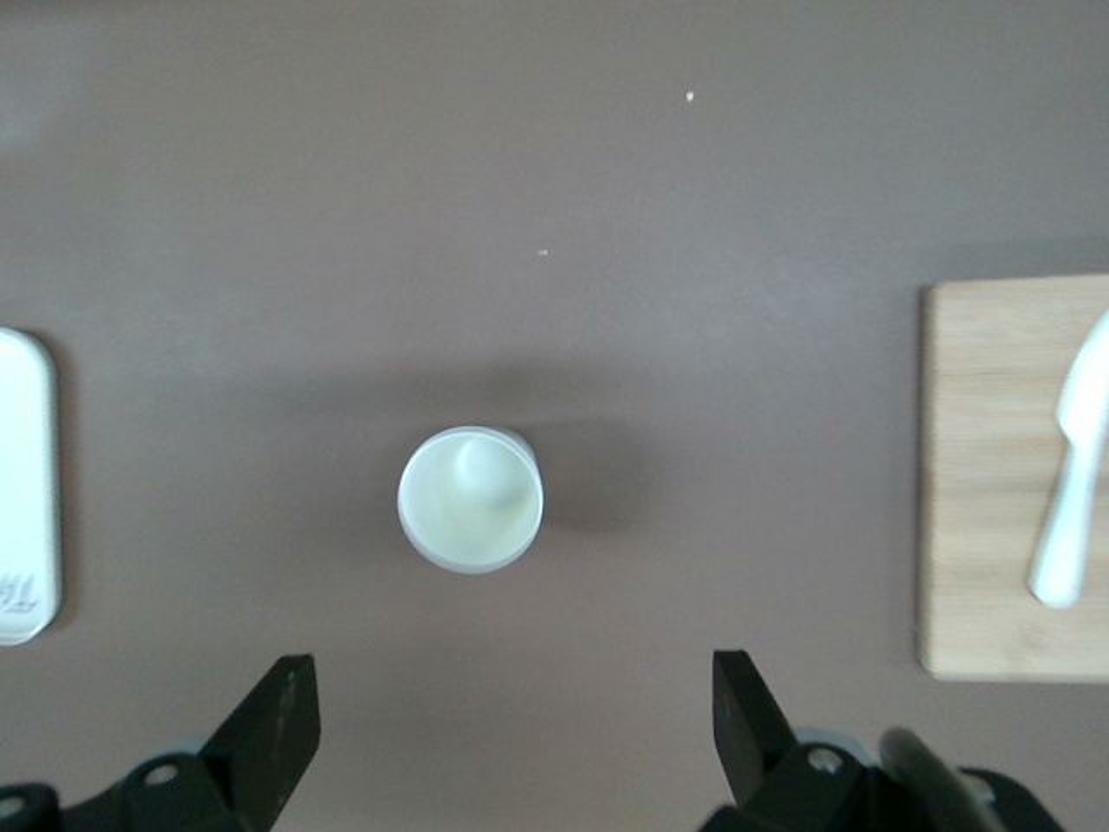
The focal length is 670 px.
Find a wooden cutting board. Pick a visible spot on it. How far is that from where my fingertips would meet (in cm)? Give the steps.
Where the fingertips would meet: at (514, 662), depth ≈ 16.4 cm
Wooden cutting board: at (1002, 338), depth ≈ 38.4 cm
Forward = object depth − fingertip depth = 38.4 − 16.4 = 22.0 cm
Right of the fingertips ≈ 26.7 cm
Down from the fingertips ≈ -10.6 cm
Straight-line distance = √(forward² + right² + down²) = √(22.0² + 26.7² + (-10.6)²) = 36.2 cm
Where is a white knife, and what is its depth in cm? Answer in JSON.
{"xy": [1083, 399], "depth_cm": 38.3}
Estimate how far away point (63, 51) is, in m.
0.44
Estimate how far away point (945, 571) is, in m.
0.40
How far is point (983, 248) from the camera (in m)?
0.39
